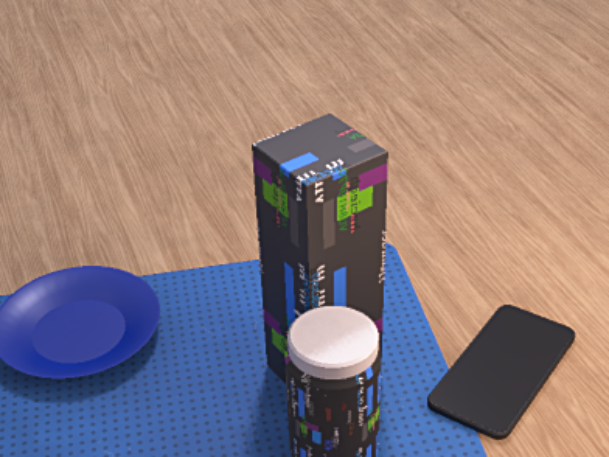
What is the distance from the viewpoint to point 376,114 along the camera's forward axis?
3.844ft

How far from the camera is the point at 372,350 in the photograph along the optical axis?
2.245ft

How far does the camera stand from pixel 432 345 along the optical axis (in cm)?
85.9

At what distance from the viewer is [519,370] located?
0.821 metres

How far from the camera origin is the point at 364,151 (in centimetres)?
70.1

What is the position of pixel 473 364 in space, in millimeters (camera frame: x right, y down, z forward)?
(138, 112, 828)

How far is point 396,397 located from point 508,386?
0.089 meters

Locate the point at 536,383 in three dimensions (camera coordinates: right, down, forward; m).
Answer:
(0.186, 0.124, 0.810)

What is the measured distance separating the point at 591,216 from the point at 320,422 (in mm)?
428

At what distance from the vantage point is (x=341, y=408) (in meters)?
0.692

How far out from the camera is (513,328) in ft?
2.827

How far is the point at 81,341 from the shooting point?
2.849 feet
